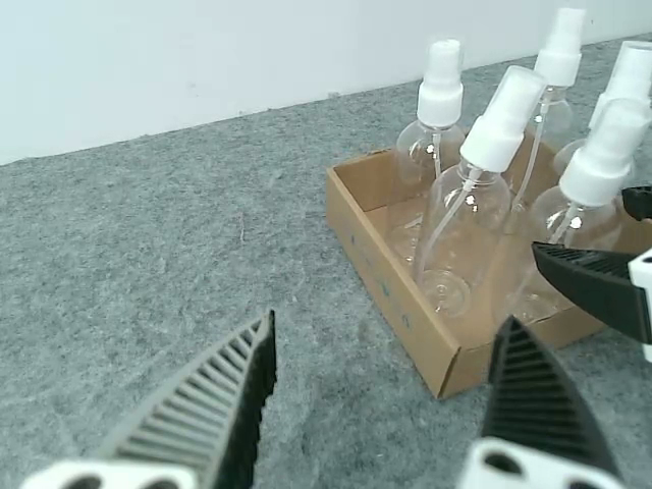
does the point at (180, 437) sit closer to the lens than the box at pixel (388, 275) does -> yes
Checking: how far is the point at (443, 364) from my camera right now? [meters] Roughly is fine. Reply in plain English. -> The distance between the lens and the point at (443, 364) is 0.23 meters.
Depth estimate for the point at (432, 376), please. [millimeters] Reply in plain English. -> The depth of the point at (432, 376) is 253 millimeters.
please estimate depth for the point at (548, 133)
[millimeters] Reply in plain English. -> The point at (548, 133) lies at roughly 340 millimeters from the camera.
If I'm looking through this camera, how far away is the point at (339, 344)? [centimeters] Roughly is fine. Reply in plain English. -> Seen from the camera, the point at (339, 344) lies at a depth of 30 centimeters.
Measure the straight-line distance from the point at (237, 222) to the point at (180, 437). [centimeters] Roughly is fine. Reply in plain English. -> The estimated distance from the point at (180, 437) to the point at (237, 222) is 30 centimeters.
